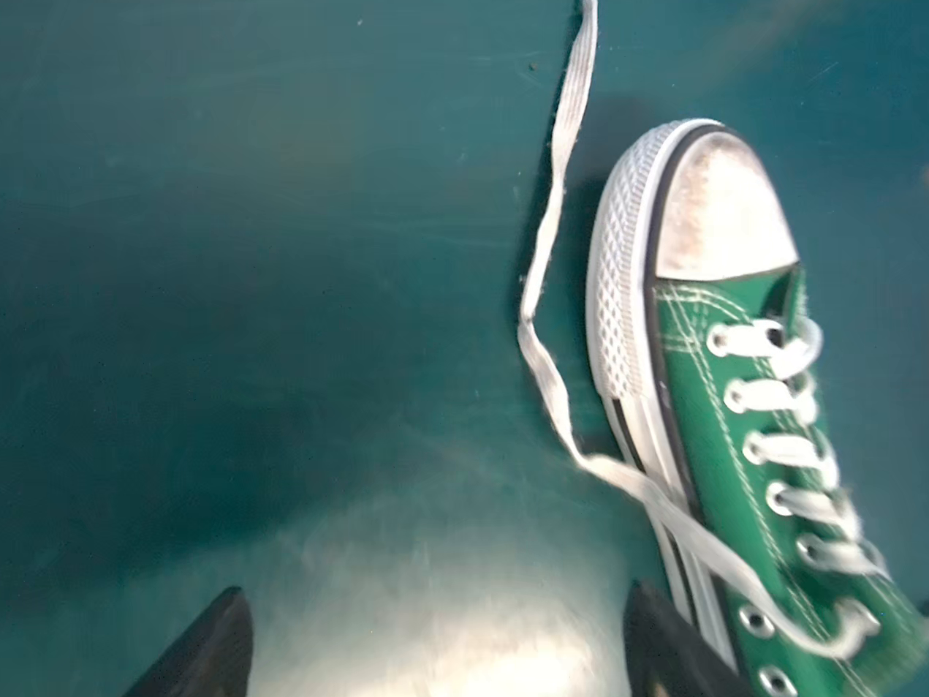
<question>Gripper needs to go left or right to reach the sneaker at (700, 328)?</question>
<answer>right</answer>
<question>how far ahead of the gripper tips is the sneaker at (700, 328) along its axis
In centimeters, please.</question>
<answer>7.0</answer>
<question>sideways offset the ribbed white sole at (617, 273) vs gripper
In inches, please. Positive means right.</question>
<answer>2.5</answer>
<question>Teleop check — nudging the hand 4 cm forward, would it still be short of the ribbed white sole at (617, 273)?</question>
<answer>yes</answer>
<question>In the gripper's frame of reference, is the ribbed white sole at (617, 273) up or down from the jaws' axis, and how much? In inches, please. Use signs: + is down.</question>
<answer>-1.0</answer>
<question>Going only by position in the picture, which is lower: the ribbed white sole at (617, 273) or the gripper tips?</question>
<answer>the gripper tips</answer>
